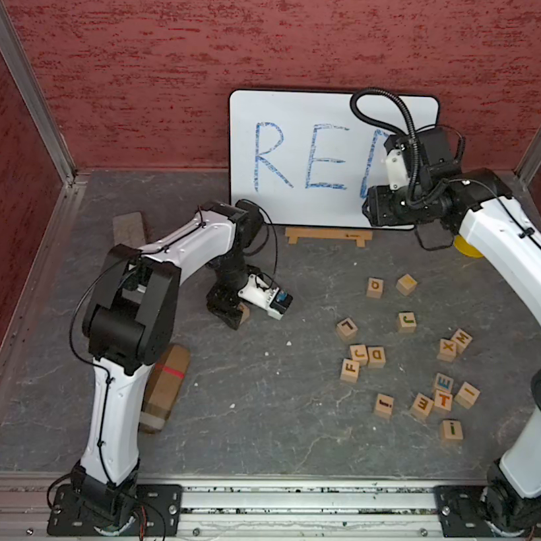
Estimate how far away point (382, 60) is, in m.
1.014
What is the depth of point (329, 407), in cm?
86.3
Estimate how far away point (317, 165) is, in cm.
99.5
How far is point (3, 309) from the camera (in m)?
0.994
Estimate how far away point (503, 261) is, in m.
0.548
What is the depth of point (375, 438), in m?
0.830
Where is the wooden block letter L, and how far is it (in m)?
(346, 329), 0.928 m
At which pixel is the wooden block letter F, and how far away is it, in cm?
(350, 370), 88.0 cm
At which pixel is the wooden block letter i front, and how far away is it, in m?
(450, 428), 0.814 m
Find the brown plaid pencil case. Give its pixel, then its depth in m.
(160, 396), 0.842 m
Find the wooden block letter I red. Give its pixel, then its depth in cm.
(384, 405), 84.0 cm
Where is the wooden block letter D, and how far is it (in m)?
(376, 357), 0.896 m
